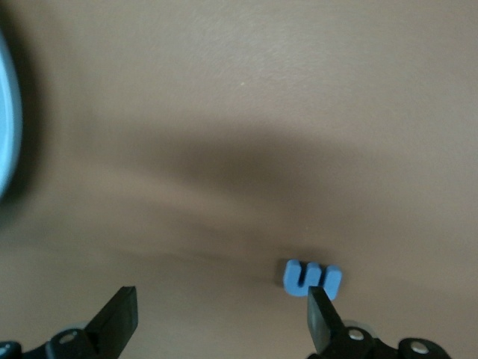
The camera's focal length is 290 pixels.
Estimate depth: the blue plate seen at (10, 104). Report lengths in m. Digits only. 0.147
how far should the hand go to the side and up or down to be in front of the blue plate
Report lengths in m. left by 0.108 / up by 0.104
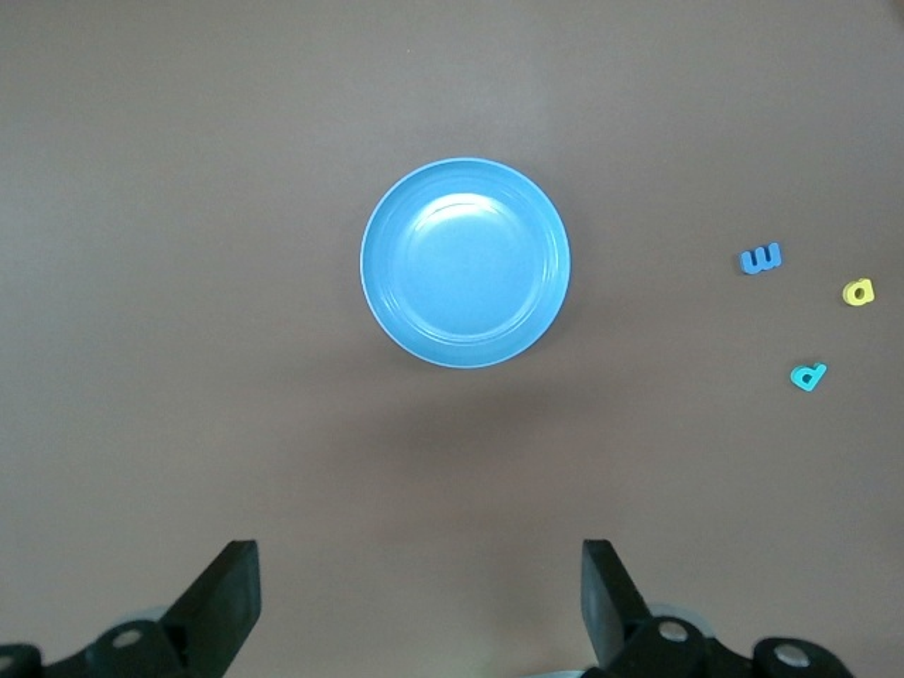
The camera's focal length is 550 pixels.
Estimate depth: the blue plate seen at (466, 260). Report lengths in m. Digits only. 0.534
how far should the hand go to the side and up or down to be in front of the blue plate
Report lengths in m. right by 0.020 / up by 0.112
